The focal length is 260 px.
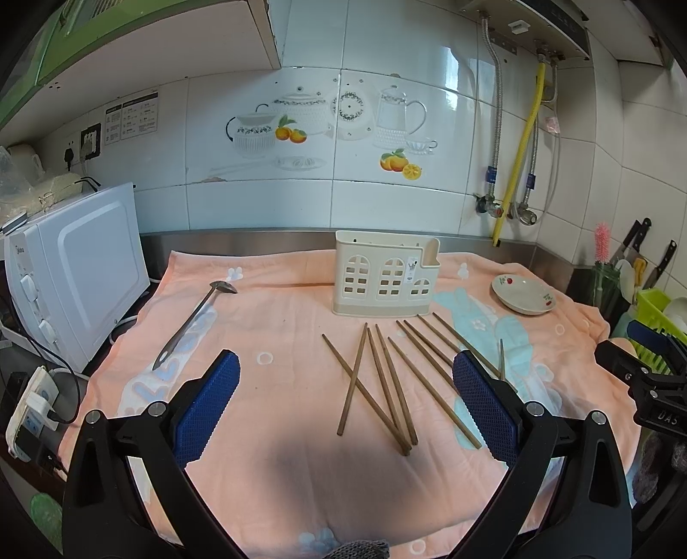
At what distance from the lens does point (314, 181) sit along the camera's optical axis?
53.0 cm

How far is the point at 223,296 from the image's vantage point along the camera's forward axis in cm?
48.2

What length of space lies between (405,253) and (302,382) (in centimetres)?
26.1

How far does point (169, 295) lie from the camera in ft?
1.47

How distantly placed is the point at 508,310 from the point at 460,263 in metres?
0.17

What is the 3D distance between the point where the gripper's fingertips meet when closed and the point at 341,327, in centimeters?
32.7

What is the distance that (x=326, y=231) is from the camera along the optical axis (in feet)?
1.84

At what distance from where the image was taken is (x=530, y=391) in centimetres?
31.7

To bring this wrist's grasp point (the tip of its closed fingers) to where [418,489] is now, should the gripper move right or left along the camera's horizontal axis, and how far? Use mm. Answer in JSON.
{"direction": "right", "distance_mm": 76}

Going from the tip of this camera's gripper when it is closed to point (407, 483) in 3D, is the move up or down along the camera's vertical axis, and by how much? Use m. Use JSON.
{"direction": "down", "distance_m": 0.182}

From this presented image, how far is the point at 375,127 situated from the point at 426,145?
123mm

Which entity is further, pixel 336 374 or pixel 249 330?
pixel 249 330

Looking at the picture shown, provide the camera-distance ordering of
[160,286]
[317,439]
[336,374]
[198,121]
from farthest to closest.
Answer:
[160,286] → [198,121] → [336,374] → [317,439]

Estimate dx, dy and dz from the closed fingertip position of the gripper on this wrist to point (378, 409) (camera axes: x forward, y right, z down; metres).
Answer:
(0.170, 0.040, 0.129)

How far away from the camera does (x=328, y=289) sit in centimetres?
56.5

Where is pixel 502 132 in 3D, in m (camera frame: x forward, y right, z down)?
(0.519, 0.402, -0.374)

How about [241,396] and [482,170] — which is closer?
[241,396]

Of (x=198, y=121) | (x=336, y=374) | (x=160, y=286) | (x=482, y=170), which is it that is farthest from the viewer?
(x=482, y=170)

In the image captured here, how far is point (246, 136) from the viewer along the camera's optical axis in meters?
0.46

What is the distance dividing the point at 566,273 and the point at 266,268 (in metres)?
0.79

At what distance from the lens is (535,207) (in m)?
0.63

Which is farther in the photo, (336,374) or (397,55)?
(397,55)

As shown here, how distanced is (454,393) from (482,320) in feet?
0.74

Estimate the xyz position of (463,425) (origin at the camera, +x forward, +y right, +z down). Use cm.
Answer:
(27.5, 14.9, 18.7)

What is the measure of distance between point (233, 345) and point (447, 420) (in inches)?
12.99

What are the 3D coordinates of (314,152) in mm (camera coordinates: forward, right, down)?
(502, -65, -257)

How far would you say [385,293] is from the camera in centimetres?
47.0
